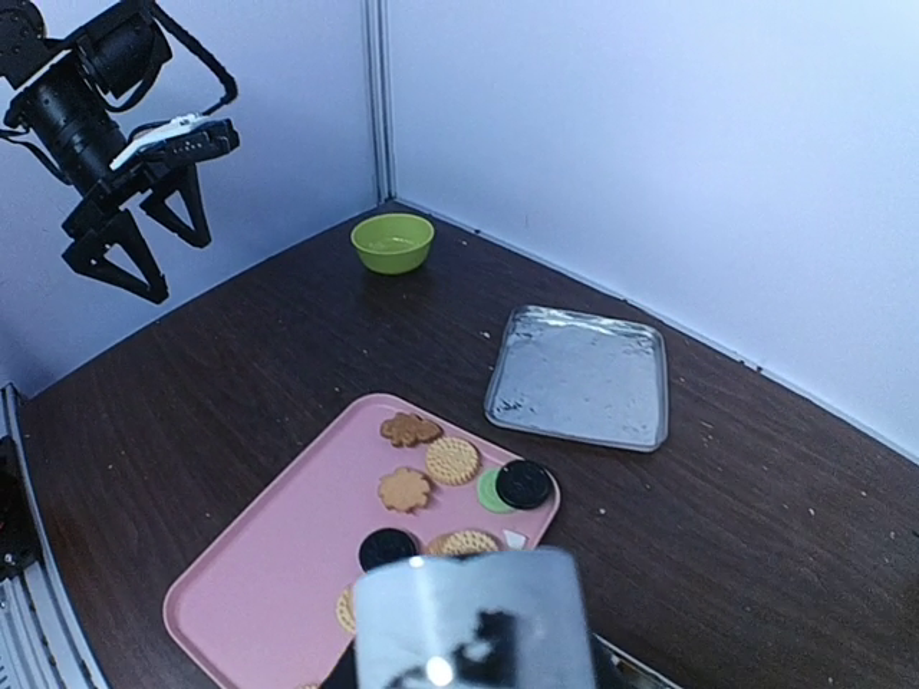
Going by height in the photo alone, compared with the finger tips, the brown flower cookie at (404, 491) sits higher.
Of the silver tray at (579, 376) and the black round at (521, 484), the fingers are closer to the black round.
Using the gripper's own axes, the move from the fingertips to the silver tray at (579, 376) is 0.119 m right, 0.156 m down and 0.398 m forward.
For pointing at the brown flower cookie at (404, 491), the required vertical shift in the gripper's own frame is down.
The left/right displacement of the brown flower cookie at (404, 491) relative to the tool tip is 0.055 m left.
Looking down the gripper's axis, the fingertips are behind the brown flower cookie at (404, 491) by 0.248 m.
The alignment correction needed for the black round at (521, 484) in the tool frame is 0.044 m right and 0.181 m down.
